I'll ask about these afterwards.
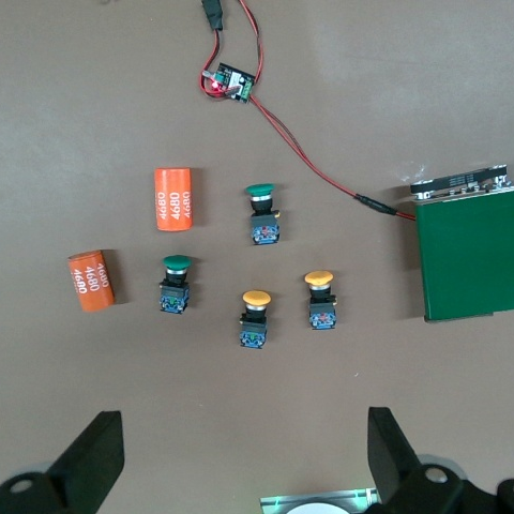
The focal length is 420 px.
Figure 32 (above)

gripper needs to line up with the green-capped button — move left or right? left
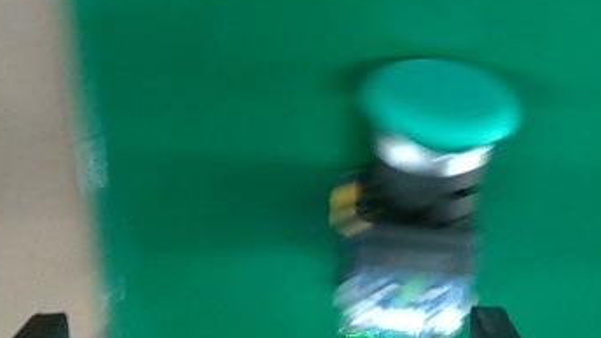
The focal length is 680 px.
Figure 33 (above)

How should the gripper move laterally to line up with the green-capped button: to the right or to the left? right
